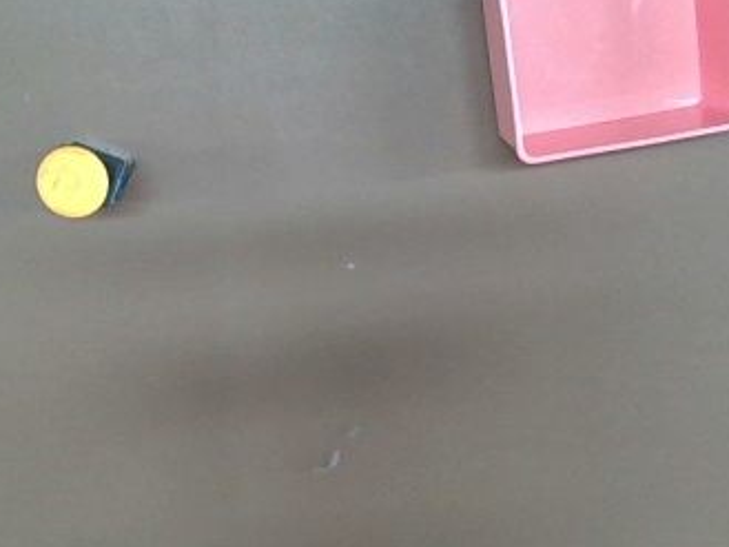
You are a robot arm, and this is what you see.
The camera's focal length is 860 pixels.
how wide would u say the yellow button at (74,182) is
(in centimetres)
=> roughly 4 cm
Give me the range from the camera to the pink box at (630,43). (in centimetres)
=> roughly 53 cm
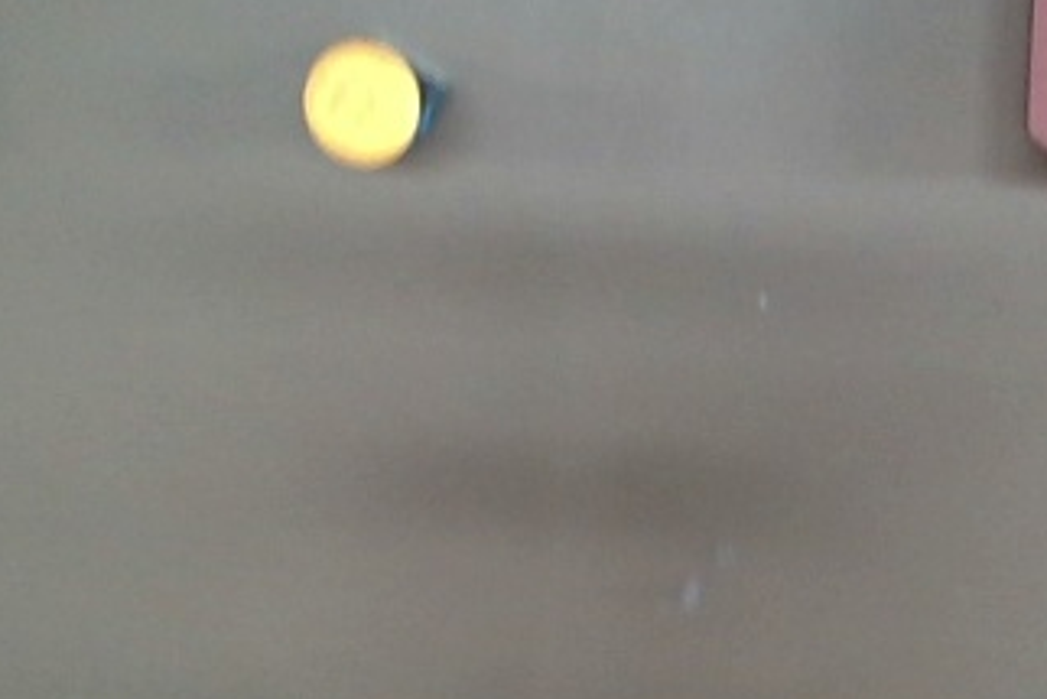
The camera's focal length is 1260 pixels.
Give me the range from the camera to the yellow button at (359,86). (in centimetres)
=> roughly 42 cm
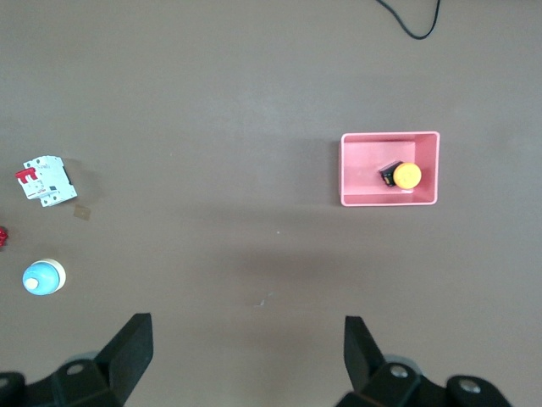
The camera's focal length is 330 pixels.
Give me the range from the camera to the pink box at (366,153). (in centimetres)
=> roughly 55 cm
